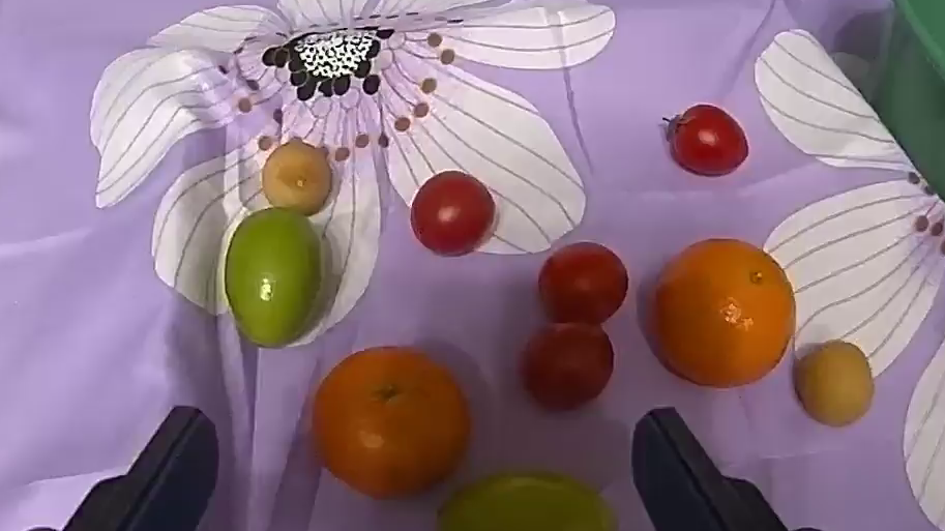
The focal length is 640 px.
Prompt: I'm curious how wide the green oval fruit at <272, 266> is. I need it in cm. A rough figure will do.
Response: 3 centimeters

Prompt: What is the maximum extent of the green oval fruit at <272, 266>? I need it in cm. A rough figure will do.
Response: 4 centimeters

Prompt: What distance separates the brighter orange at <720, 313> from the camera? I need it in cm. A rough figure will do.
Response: 17 centimeters

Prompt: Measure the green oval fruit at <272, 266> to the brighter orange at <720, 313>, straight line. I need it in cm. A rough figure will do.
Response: 13 centimeters

